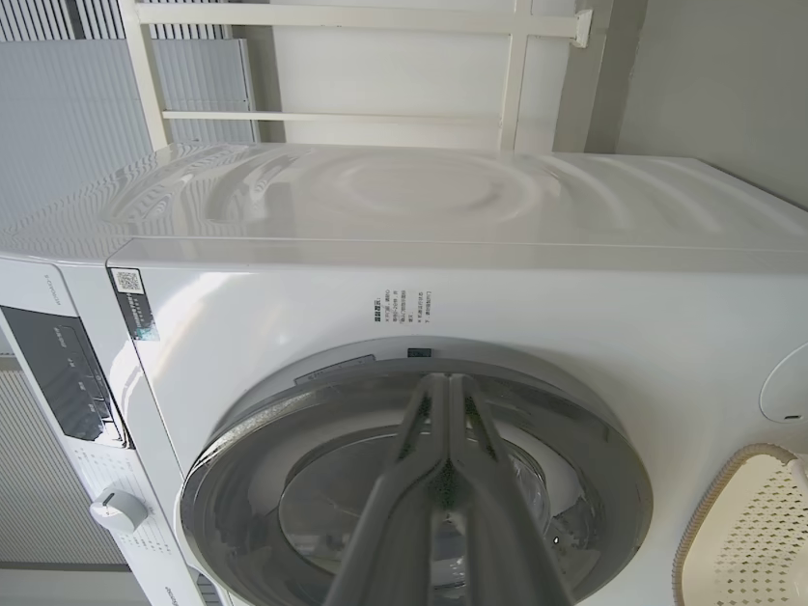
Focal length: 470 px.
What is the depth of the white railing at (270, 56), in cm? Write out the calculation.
Physical span ~ 72.8 cm
Opposite edges: (131, 56), (525, 56)
Span in pixels = 525 - 131 = 394 px
Distance = focal length * physical span / span in pixels = 470 * 72.8 / 394 = 86.8 cm
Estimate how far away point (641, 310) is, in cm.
37.0
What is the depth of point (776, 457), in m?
0.395
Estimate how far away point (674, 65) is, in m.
0.743
